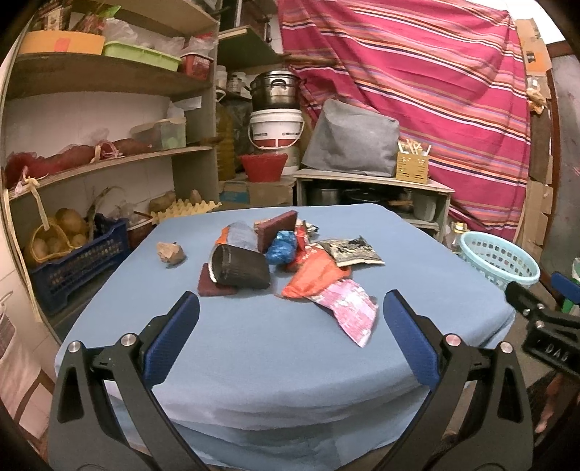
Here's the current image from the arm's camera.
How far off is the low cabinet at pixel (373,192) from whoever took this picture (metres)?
The camera is 1.072 metres from the low cabinet at pixel (373,192).
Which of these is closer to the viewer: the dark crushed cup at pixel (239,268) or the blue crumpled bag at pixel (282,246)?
Going with the dark crushed cup.
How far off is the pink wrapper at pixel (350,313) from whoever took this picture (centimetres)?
Roughly 24.1 centimetres.
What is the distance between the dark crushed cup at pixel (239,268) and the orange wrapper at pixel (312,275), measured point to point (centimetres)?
About 10.5 centimetres, straight-line.
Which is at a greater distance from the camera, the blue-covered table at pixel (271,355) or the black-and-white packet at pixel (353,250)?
I'd go with the black-and-white packet.
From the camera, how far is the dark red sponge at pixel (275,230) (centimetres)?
37.7 centimetres.
